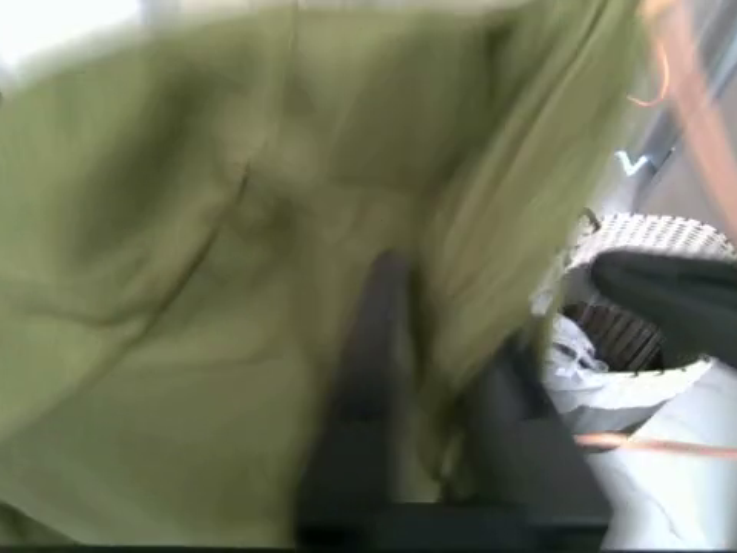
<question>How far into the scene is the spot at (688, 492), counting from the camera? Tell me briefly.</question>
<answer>The camera is separated from the spot at (688, 492) by 112.8 centimetres.</answer>
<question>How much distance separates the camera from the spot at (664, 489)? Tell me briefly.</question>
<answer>In camera coordinates, the spot at (664, 489) has a depth of 113.1 centimetres.</answer>
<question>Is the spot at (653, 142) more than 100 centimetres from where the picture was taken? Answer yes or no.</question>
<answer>yes</answer>
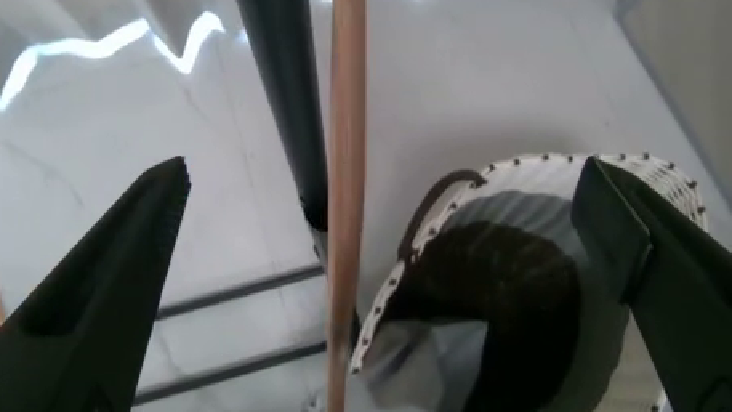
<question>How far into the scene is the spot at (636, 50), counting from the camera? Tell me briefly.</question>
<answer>The camera is separated from the spot at (636, 50) by 123.4 centimetres.</answer>
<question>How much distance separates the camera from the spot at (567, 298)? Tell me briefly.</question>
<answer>In camera coordinates, the spot at (567, 298) has a depth of 93.2 centimetres.</answer>
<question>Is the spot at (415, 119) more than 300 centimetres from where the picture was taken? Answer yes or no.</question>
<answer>no</answer>
